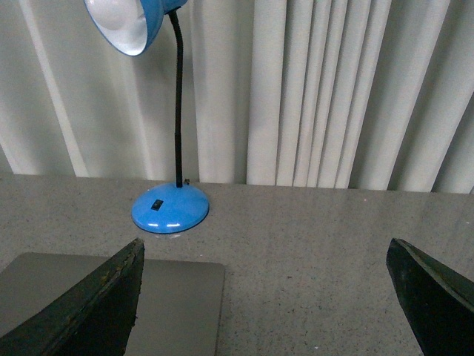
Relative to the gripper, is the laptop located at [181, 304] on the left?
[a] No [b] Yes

b

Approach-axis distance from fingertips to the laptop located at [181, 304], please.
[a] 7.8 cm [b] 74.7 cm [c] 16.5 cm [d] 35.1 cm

c

